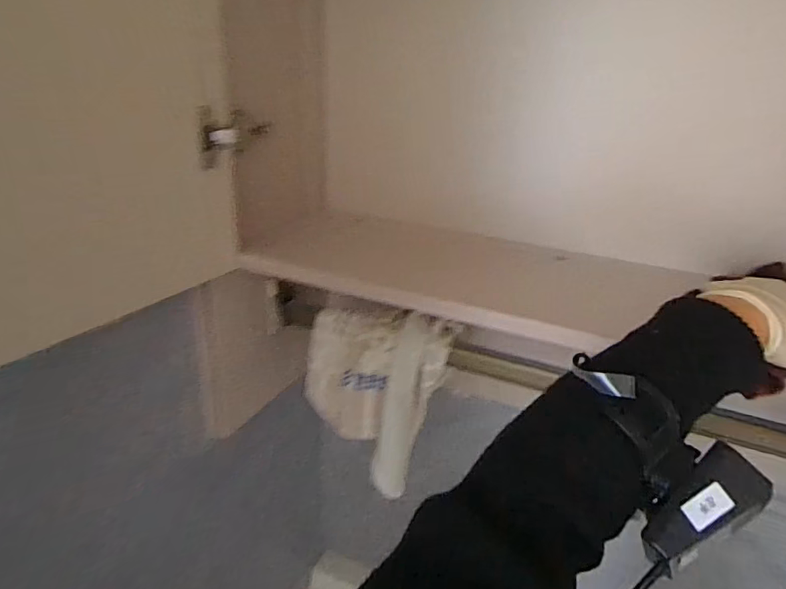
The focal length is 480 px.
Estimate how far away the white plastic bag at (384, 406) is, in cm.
60.1
